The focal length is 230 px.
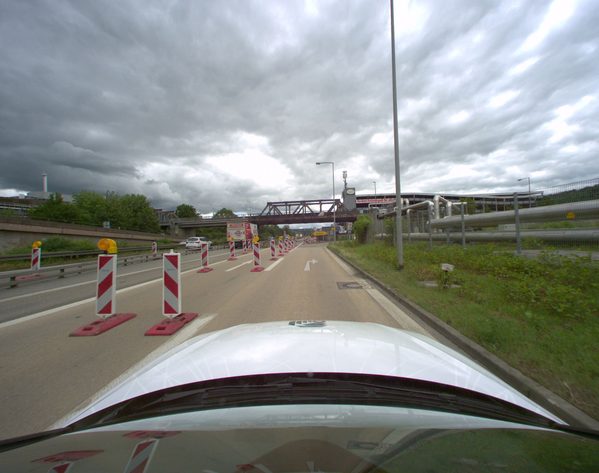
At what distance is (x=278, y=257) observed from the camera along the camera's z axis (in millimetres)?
17149

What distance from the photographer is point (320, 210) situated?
207 ft

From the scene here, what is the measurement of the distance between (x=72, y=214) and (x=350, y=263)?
157 feet

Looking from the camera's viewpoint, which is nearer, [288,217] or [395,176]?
[395,176]

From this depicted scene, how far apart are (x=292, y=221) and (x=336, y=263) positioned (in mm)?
54418

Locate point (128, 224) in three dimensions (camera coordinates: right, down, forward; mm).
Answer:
(-43021, -3033, 58444)

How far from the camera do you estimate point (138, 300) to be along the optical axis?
583cm

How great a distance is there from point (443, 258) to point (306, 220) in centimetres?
5659

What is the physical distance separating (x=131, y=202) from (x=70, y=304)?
64118 mm

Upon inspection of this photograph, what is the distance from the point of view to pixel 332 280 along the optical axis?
7711 mm

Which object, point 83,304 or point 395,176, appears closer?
point 83,304

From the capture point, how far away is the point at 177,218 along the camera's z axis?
257 feet

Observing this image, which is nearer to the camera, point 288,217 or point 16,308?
point 16,308

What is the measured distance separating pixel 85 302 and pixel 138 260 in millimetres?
13756

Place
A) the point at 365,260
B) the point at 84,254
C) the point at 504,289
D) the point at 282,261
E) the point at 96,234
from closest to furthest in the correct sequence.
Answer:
the point at 504,289 < the point at 365,260 < the point at 282,261 < the point at 84,254 < the point at 96,234

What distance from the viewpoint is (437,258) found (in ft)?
31.3

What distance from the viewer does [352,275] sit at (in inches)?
345

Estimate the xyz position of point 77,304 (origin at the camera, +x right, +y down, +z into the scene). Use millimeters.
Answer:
(-5344, 1609, 5636)

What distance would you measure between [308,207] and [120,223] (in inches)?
1718

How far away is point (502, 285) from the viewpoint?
549 centimetres

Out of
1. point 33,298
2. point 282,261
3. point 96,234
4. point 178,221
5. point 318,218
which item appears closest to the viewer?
point 33,298

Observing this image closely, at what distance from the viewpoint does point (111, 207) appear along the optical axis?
1863 inches

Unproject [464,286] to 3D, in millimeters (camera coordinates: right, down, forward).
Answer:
(3771, 1122, 5097)
